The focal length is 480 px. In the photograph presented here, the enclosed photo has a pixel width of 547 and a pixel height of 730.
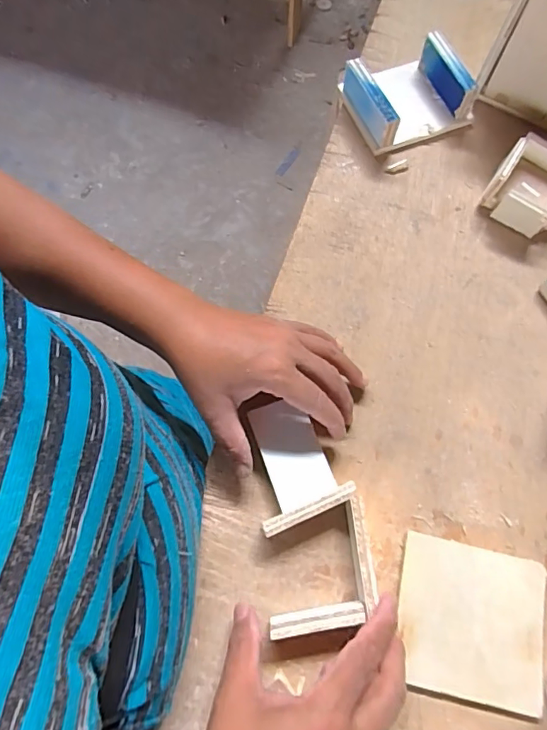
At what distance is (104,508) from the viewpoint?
0.738 ft

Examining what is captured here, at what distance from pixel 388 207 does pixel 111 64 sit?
4.823 ft

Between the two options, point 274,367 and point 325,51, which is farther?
point 325,51

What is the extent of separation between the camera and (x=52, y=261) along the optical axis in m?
0.34

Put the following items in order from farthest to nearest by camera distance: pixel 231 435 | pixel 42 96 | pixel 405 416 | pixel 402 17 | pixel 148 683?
1. pixel 42 96
2. pixel 402 17
3. pixel 405 416
4. pixel 231 435
5. pixel 148 683

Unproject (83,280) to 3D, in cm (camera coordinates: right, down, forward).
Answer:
(-13.4, -6.3, 34.3)

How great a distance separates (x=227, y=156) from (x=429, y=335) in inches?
44.72

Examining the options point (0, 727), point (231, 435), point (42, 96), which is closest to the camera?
point (0, 727)

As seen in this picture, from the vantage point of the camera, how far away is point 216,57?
142.9 centimetres

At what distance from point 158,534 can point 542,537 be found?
279 mm

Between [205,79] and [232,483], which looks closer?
[232,483]

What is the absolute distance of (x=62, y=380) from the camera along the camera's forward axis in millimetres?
217

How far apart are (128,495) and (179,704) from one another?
19.5cm

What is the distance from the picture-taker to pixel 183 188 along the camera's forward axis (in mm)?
1310

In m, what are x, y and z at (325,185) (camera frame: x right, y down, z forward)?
(0.053, -0.182, 0.452)

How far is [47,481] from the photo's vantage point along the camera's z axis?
0.662 ft

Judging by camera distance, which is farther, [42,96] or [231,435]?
[42,96]

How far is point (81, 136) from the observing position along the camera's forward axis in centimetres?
132.8

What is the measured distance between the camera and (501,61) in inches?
16.29

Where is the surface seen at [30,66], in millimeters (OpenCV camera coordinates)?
(-748, -929, 1395)

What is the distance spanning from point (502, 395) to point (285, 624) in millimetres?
238

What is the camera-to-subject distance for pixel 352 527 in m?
0.36

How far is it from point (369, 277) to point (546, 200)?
18.7 cm
